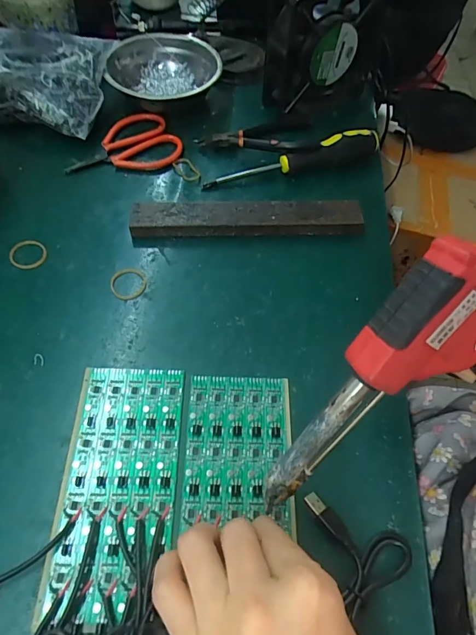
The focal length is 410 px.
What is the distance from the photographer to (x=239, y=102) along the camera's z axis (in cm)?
47.9

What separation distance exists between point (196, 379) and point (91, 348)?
8.4 cm

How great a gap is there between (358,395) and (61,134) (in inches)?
15.30

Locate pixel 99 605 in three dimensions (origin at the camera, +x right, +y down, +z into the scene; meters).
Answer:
(-0.077, 0.159, 0.226)

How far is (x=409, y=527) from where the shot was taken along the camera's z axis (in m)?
0.254

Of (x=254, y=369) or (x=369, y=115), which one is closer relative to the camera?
(x=254, y=369)

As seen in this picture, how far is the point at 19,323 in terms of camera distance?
0.318 m

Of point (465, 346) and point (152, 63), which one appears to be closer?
point (465, 346)

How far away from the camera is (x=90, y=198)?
387 millimetres

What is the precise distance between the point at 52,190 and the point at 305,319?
0.871 ft

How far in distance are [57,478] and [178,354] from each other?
0.113 metres

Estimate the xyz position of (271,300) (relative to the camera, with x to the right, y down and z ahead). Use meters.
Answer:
(0.028, -0.014, 0.339)

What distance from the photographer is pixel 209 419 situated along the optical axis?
0.933ft

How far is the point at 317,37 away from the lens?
0.401 metres

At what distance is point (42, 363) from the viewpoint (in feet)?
0.985

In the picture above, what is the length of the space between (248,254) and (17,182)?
0.764 feet

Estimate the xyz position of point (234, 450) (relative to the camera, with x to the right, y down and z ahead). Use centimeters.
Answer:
(-0.2, 9.0, 27.4)

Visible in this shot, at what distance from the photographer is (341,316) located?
335 millimetres

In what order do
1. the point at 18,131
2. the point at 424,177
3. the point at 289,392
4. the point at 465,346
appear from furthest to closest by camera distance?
the point at 424,177 > the point at 18,131 > the point at 289,392 > the point at 465,346

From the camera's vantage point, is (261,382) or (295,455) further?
(261,382)

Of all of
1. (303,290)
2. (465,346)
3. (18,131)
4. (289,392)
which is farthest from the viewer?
(18,131)

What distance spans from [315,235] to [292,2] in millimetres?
216

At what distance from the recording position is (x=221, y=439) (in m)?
0.278
